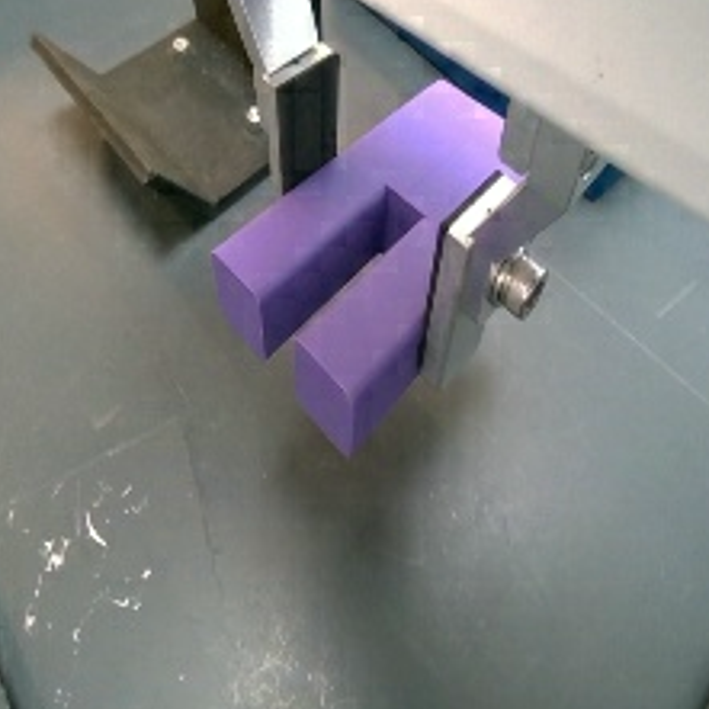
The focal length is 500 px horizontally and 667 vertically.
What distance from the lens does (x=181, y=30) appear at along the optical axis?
32.3 cm

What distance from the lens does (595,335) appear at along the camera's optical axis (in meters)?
0.227

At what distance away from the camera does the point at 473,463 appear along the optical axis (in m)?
0.198

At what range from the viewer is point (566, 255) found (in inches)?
9.80

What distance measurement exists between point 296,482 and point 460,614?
2.74 inches

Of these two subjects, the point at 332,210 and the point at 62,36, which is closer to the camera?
the point at 332,210

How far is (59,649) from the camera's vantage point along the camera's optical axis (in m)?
0.165

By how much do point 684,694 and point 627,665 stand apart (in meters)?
0.018

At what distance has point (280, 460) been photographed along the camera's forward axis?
0.198m

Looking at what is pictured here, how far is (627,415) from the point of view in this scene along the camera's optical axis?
0.686 ft

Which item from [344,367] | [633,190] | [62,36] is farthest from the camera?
[62,36]

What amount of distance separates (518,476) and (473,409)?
2.7 centimetres

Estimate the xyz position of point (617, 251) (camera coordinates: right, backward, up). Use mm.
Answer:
(128, -250, 38)

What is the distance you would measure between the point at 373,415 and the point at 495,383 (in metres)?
0.098

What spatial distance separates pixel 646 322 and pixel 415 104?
0.132 metres

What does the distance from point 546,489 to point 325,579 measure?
88 millimetres

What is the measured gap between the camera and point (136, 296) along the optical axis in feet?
0.768

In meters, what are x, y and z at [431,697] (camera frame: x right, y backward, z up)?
(0.025, -0.161, -0.084)

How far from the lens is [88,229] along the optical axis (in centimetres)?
25.4

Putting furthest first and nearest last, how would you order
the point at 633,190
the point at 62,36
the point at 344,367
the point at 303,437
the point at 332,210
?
the point at 62,36, the point at 633,190, the point at 303,437, the point at 332,210, the point at 344,367

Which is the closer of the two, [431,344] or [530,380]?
[431,344]

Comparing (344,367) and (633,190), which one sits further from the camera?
(633,190)

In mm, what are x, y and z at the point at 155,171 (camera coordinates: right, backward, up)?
(-88, -221, 61)
